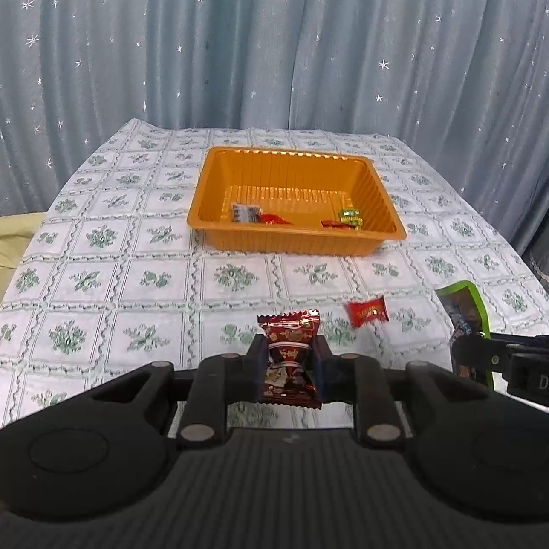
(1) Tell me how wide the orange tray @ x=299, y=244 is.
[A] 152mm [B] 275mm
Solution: B
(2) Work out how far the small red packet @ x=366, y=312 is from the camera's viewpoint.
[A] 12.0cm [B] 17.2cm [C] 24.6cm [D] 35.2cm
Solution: D
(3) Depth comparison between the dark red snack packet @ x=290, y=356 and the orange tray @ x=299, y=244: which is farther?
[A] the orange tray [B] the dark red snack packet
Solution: A
